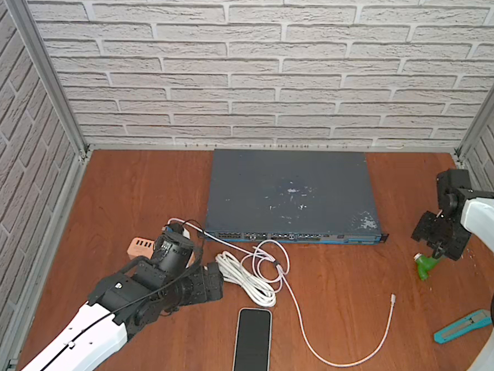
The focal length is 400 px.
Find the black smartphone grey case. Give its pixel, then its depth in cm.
(252, 359), 83.6 cm
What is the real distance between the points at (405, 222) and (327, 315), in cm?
34.6
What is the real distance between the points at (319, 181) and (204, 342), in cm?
51.9
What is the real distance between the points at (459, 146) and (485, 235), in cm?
71.6
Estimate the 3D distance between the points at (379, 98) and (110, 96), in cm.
75.7
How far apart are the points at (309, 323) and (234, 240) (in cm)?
27.3
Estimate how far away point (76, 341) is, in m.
0.49
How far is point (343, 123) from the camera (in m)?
1.20
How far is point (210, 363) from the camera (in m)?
0.84
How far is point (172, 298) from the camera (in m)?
0.64
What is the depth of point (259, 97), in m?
1.12
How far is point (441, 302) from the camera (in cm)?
92.0
